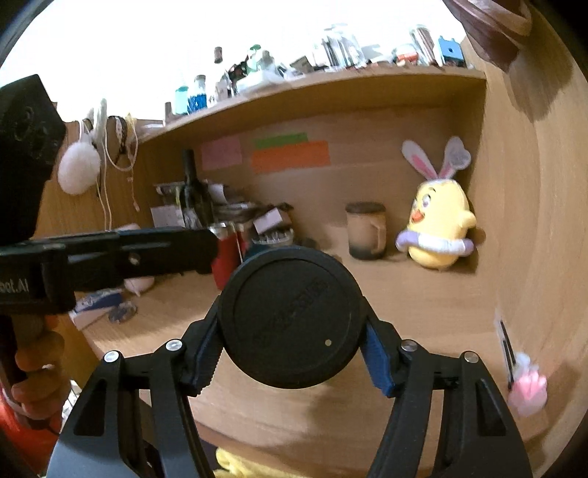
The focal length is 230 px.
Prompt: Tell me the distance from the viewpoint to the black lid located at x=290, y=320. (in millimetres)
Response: approx. 92 mm

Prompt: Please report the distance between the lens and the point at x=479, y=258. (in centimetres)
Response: approx. 32.1 cm

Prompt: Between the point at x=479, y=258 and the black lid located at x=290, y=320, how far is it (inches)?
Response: approx. 16.9 in

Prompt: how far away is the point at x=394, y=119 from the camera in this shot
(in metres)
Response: approx. 0.431 m

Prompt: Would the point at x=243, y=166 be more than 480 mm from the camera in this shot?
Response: yes

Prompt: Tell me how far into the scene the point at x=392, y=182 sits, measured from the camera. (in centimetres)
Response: approx. 49.1 cm

